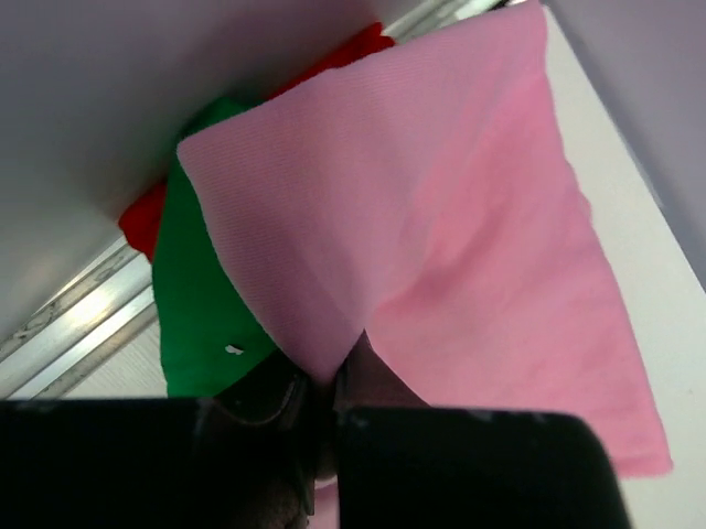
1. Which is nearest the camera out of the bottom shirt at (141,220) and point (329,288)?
point (329,288)
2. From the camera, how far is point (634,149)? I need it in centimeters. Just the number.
30.3
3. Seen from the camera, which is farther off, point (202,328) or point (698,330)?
point (698,330)
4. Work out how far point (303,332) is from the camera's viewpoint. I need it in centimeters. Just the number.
10.7
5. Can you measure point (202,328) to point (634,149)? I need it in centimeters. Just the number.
31.1
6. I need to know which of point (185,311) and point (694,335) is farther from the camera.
point (694,335)
